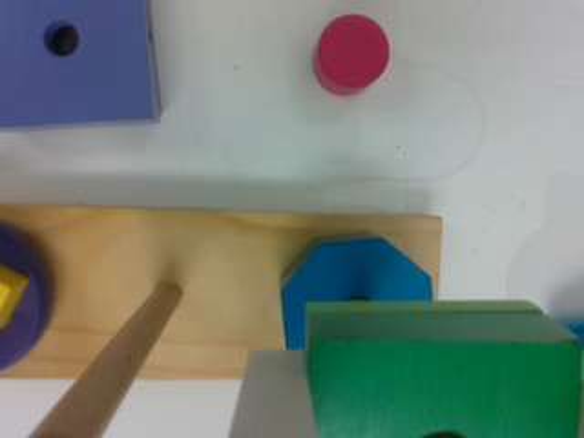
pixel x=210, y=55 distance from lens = 11.5 in
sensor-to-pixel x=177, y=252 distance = 11.1 in
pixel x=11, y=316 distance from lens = 10.3 in
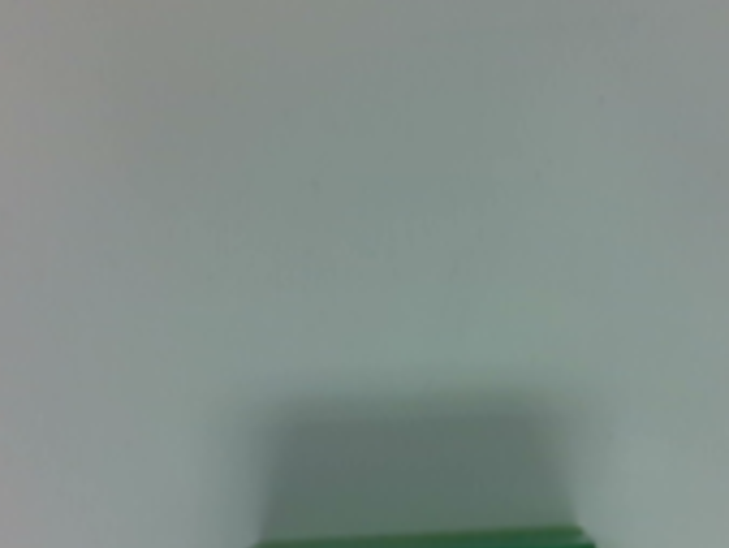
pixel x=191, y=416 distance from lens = 9.6 in
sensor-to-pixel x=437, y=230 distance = 9.6 in
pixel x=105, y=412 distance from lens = 9.6 in
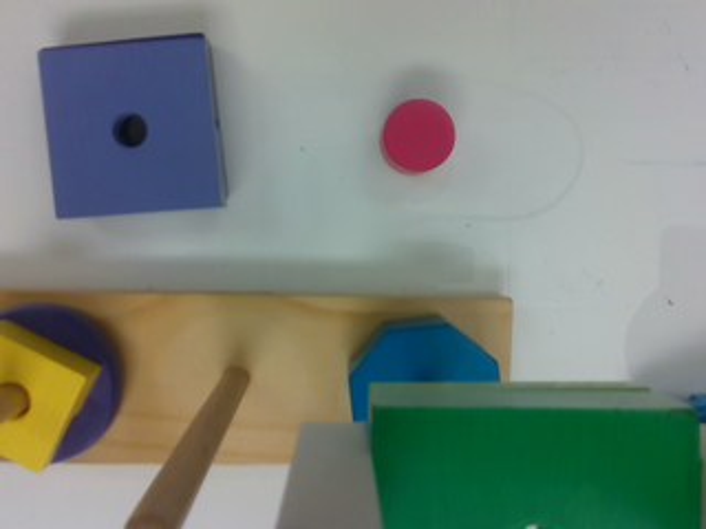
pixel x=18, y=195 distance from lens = 13.8 in
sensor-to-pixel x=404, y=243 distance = 14.0 in
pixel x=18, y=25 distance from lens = 13.6 in
